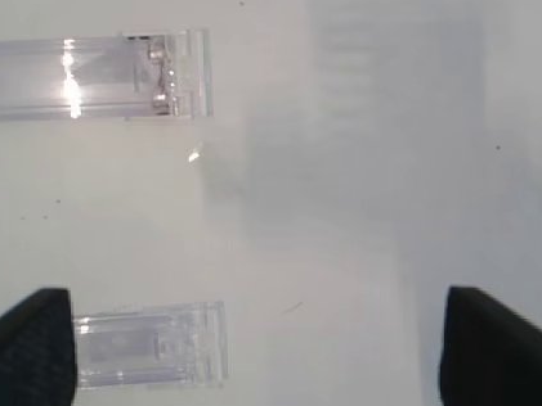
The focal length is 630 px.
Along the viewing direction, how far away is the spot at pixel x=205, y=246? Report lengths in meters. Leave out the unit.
0.287
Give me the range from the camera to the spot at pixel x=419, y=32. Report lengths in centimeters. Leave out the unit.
27.4
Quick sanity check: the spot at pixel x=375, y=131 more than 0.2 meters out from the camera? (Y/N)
Y.
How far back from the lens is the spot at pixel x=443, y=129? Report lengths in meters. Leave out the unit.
0.282
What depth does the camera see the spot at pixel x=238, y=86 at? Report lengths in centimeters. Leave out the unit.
27.4
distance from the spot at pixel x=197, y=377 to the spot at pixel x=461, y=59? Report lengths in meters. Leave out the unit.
0.189
